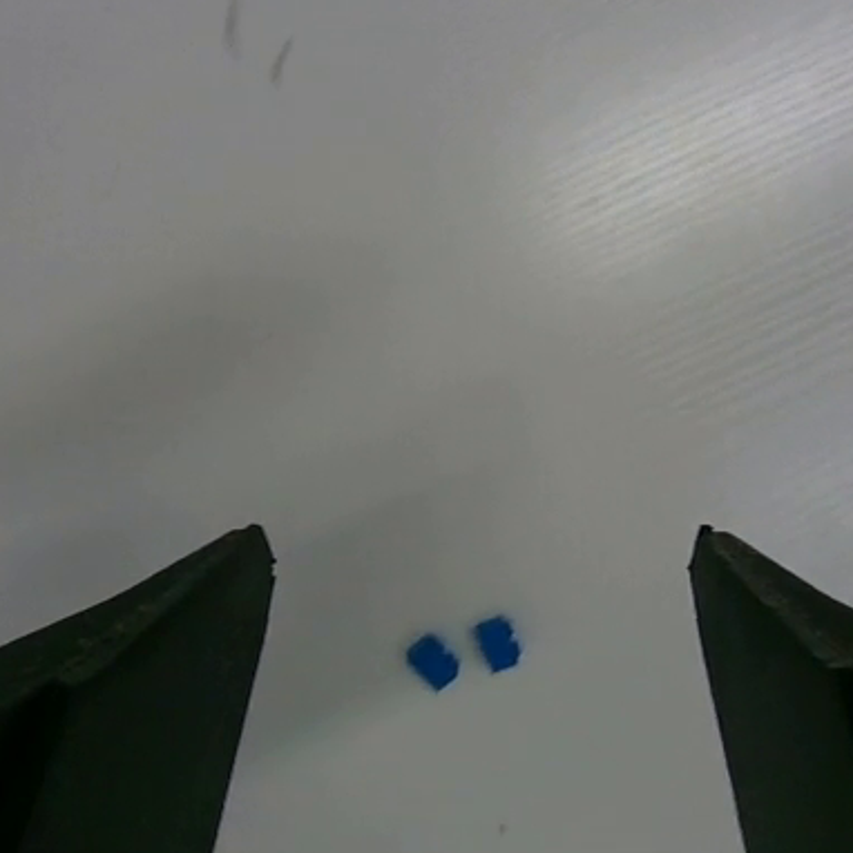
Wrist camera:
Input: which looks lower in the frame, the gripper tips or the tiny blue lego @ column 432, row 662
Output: the tiny blue lego @ column 432, row 662
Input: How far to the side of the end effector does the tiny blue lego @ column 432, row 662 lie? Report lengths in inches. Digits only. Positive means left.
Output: 0.8
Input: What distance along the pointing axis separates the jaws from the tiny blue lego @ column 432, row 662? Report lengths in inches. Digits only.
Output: 1.9
